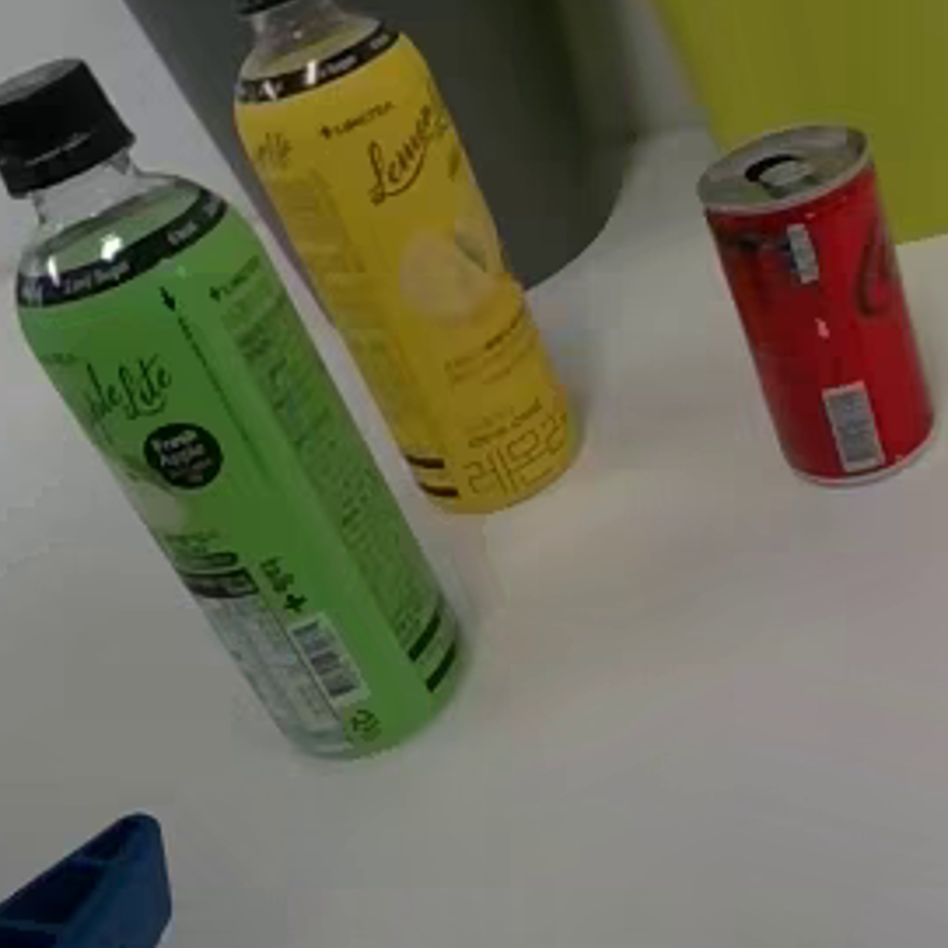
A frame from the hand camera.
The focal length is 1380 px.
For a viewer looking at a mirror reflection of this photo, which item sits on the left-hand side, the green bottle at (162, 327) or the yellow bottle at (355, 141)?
The yellow bottle
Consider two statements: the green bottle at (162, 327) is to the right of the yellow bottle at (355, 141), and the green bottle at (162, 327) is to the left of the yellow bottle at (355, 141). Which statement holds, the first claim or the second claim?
The second claim
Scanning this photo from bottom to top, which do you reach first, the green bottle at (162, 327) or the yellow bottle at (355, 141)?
The green bottle
